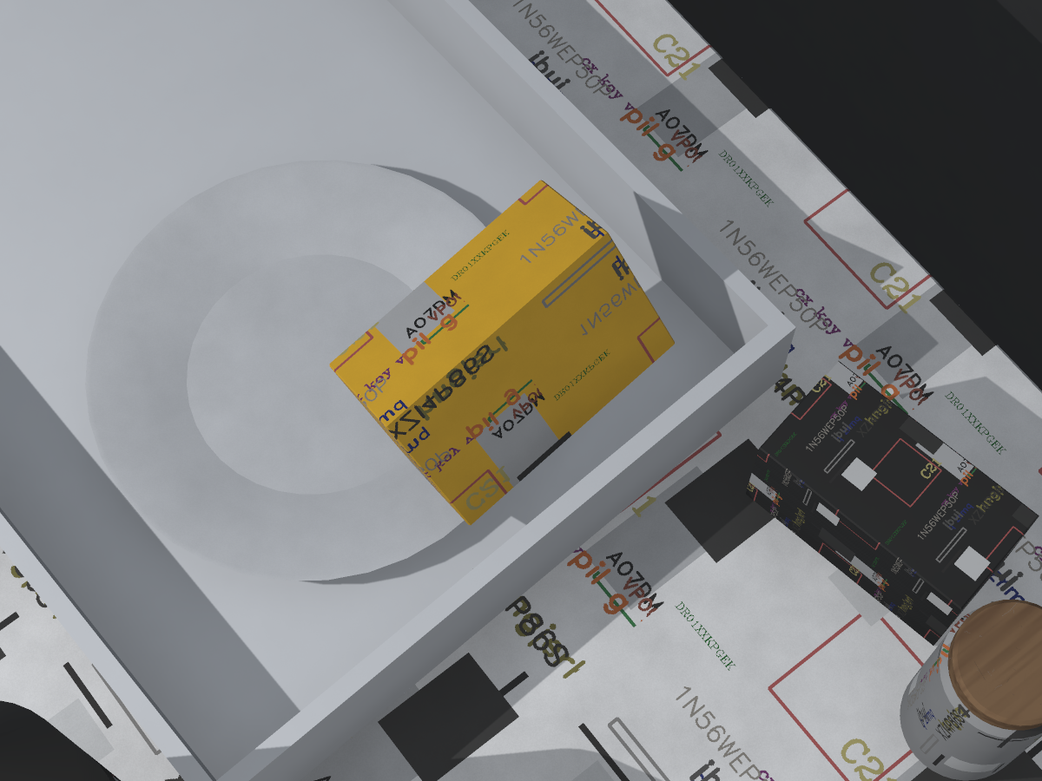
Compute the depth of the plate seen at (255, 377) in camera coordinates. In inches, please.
The plate seen at (255, 377) sits about 43.0 inches away.
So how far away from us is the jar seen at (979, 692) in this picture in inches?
Maybe 34.8 inches.
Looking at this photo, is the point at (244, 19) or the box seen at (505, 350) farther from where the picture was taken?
Probably the point at (244, 19).
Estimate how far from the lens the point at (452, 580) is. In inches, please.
41.3 inches or so.
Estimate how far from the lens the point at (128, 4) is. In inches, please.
Somewhere near 46.9 inches.
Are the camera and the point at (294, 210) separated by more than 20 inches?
Yes
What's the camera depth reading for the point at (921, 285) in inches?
43.9 inches.
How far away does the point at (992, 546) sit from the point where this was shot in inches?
The camera is 38.3 inches from the point at (992, 546).
